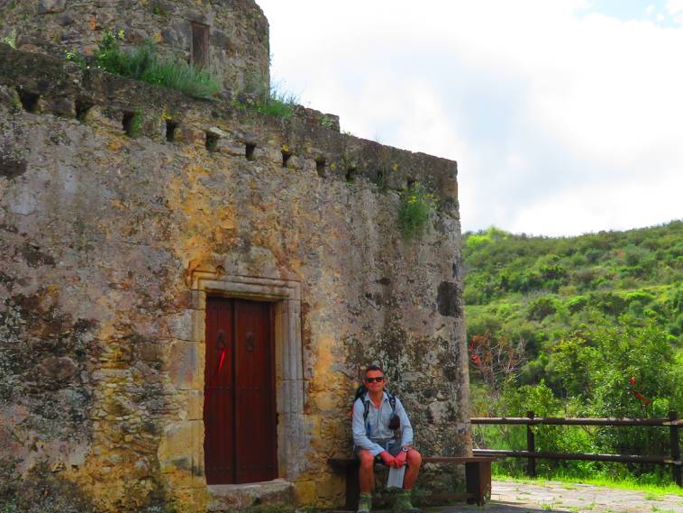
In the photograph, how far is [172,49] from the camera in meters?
7.93

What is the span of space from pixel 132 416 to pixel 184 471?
62 centimetres

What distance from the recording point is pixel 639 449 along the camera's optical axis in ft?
34.4

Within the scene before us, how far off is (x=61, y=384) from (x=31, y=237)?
108 centimetres

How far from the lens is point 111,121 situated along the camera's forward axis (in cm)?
645

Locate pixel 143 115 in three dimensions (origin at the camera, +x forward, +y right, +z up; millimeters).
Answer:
(6621, -1602, 1137)

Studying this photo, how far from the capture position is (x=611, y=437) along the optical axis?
1081 cm

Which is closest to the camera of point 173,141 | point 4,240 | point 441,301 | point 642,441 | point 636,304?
point 4,240

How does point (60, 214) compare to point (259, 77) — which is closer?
point (60, 214)

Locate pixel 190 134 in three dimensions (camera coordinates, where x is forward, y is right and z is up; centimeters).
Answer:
(687, -127, 102)

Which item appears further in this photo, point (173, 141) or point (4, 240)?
point (173, 141)

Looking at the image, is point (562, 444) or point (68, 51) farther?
point (562, 444)

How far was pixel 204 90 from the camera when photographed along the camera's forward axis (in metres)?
7.04

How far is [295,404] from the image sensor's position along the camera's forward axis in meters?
7.14

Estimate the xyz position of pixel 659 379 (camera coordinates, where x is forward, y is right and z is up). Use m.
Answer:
(11.19, 4.36, -1.68)

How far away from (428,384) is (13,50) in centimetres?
482

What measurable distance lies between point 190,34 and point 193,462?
4.20 m

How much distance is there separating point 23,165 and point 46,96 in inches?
23.2

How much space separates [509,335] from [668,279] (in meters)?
10.1

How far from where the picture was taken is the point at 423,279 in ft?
27.5

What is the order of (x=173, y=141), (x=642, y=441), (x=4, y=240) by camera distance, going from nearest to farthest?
(x=4, y=240)
(x=173, y=141)
(x=642, y=441)

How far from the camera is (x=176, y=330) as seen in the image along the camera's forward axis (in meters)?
6.47

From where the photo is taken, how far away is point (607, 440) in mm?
10854
